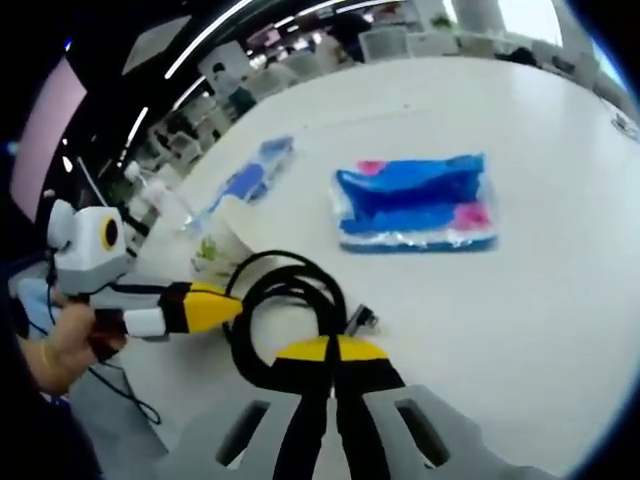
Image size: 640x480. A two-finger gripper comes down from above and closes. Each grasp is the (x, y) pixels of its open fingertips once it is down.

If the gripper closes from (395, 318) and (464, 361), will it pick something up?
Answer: No

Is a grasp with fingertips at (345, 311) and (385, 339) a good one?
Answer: Yes

